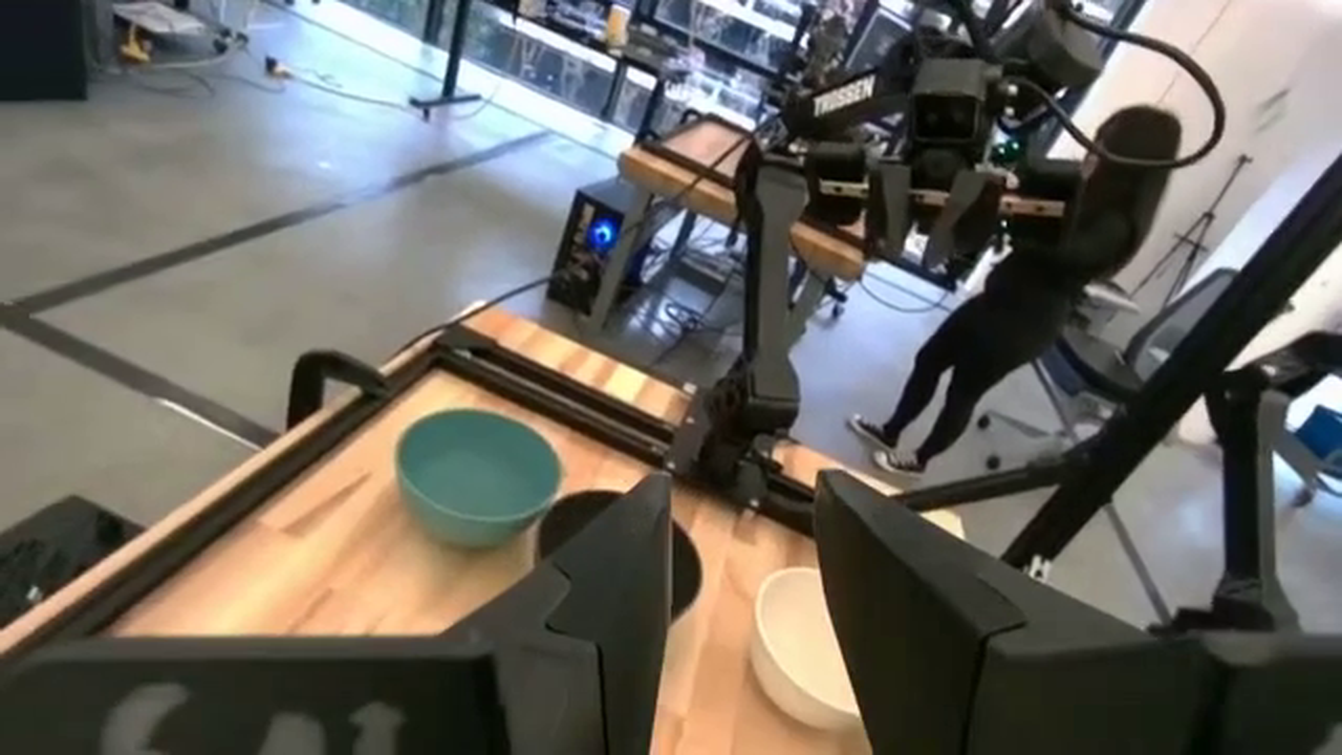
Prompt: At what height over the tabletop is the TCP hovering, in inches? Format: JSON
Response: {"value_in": 17.1}

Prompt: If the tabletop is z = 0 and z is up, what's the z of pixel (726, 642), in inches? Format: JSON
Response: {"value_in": 0.0}

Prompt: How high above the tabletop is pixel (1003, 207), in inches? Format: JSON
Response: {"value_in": 17.4}

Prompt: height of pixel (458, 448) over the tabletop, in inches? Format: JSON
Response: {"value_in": 1.7}

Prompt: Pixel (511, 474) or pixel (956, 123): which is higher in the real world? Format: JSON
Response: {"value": "pixel (956, 123)"}

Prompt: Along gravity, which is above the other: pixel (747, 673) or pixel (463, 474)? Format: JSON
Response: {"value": "pixel (463, 474)"}

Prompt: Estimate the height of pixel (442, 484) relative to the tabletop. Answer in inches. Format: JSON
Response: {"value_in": 1.0}

